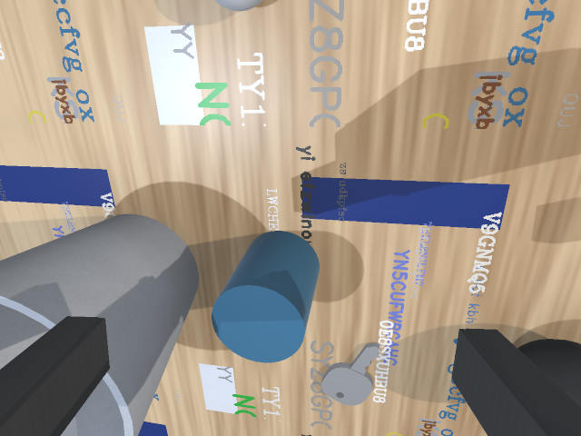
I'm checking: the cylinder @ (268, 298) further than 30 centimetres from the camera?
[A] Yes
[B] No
[B] No
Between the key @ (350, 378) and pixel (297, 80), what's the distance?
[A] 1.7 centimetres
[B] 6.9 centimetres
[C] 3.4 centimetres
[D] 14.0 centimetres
[D] 14.0 centimetres
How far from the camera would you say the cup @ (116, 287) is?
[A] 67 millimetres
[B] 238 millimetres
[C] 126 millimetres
[C] 126 millimetres
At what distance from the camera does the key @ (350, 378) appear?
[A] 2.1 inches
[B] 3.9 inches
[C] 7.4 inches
[C] 7.4 inches
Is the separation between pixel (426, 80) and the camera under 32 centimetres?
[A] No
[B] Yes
[B] Yes
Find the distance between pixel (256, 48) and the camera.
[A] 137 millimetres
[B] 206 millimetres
[A] 137 millimetres
